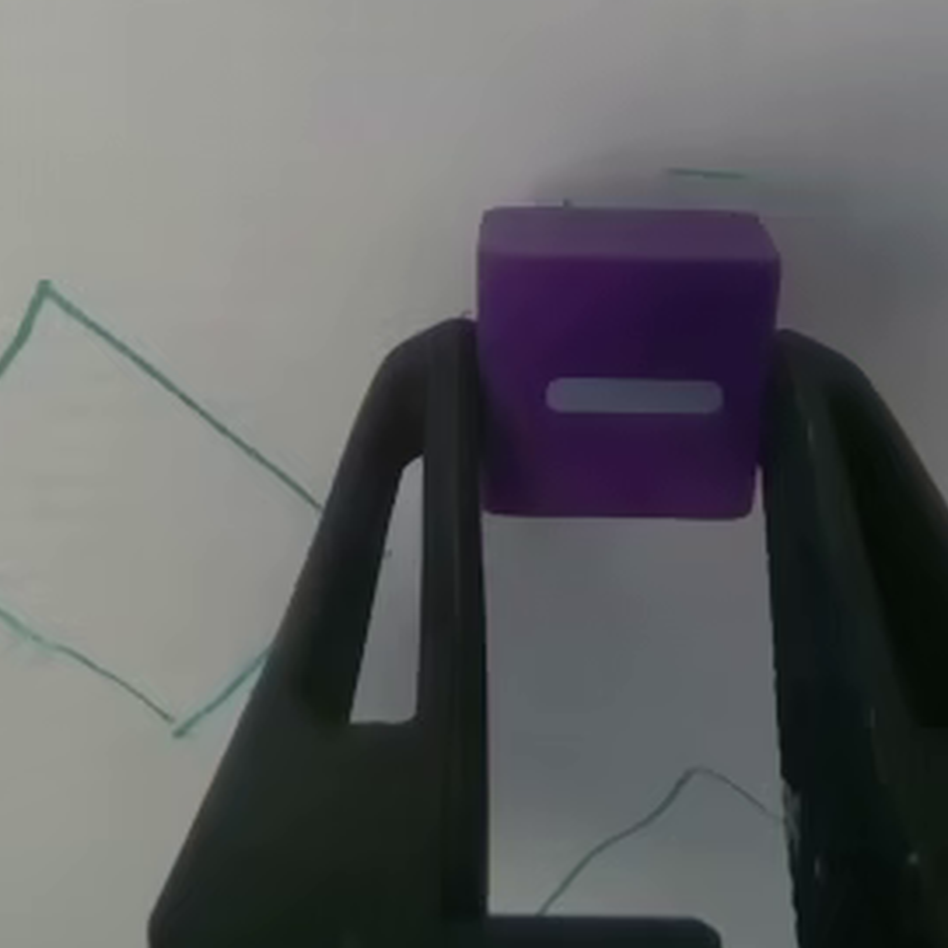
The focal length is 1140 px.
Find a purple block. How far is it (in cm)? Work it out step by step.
Location: (624, 288)
Opposite edges: (622, 514), (630, 210)
Size in pixels = √((630 − 622)² + (514 − 210)²) = 304 px
Actual size ≈ 3.2 cm
Distance from the camera = focal length × actual size / size in pixels = 1140 × 3.2 / 304 = 12.0 cm
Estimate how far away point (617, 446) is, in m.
0.118
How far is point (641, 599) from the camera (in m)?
0.152
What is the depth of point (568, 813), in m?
0.170
